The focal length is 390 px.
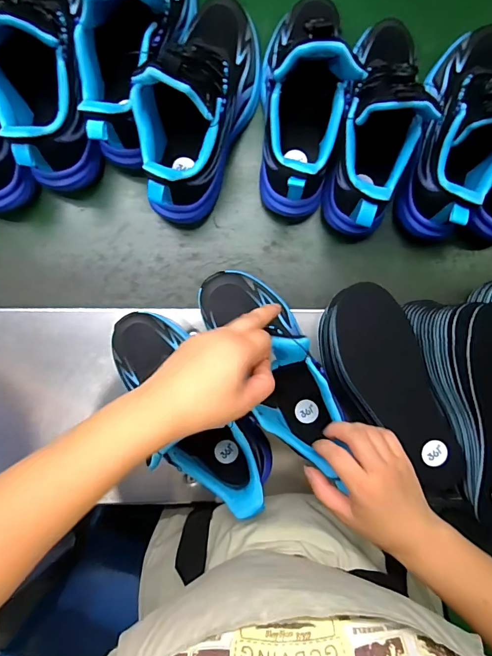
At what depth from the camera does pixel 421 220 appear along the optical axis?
453mm

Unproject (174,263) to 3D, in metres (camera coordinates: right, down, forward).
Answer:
(-0.087, -0.080, 0.495)

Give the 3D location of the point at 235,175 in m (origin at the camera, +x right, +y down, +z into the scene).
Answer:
(-0.011, -0.192, 0.505)

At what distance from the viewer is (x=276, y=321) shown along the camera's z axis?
430 millimetres

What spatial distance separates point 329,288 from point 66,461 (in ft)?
1.173

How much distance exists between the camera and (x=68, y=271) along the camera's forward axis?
542 mm

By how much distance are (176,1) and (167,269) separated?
0.947 ft

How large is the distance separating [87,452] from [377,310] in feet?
1.018

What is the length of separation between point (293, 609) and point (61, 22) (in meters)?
0.549

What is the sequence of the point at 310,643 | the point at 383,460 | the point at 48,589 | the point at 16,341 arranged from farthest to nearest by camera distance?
the point at 48,589, the point at 16,341, the point at 383,460, the point at 310,643

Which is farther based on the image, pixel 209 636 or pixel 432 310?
pixel 432 310

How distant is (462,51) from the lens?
1.459 feet

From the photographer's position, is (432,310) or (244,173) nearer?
(432,310)

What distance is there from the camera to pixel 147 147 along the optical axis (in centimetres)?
41.1

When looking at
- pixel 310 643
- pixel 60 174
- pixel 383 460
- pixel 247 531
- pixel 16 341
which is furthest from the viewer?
pixel 16 341

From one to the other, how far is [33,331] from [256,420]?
11.90 inches

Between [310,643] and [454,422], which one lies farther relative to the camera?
[454,422]

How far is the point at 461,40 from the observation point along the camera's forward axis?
0.448 m

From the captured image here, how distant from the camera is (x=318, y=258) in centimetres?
49.1

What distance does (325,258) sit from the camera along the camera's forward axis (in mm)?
492

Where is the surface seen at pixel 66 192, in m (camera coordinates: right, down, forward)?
(-0.218, -0.165, 0.497)

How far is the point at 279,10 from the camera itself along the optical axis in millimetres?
486

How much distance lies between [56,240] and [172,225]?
0.161 meters
